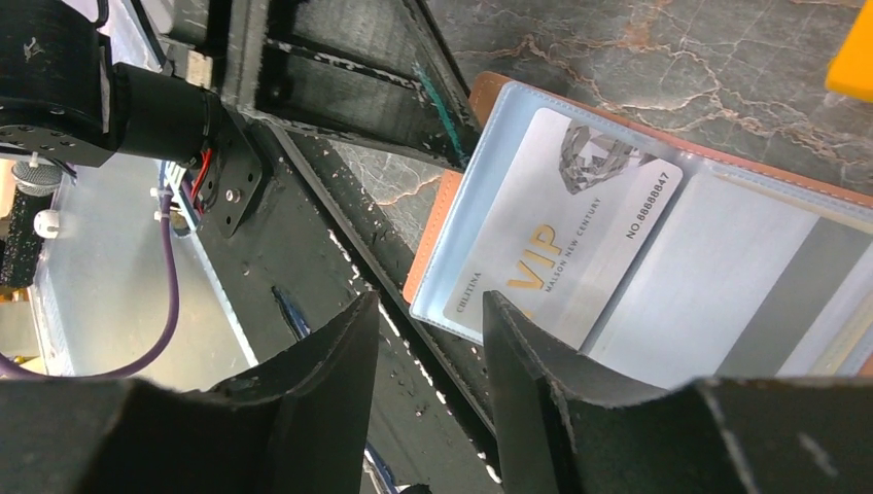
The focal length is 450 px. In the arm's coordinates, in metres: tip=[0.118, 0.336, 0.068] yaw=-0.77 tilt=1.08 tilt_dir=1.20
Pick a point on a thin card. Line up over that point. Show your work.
Thin card: at (586, 189)
Where the gripper would land: (467, 297)
Offset right in the image: about 0.042 m
Offset up in the image: about 0.038 m
Image right, in the arm's axes = (cos(yaw), sin(yaw)) = (cos(-0.77), sin(-0.77)) = (0.718, -0.696)
Image up, in the arm's axes = (-sin(yaw), cos(yaw)) = (0.696, 0.718)
Move = offset right * image right + offset up * image up = 0.042 * (0.718, -0.696) + 0.038 * (0.696, 0.718) = (0.057, -0.002) m
Goal = tip + move = (0.118, 0.336) + (0.057, -0.002) = (0.175, 0.334) m
Distance to move = sqrt(0.057^2 + (-0.002)^2) = 0.057 m
Already lined up (within 0.02 m)? 0.057 >= 0.02, so no
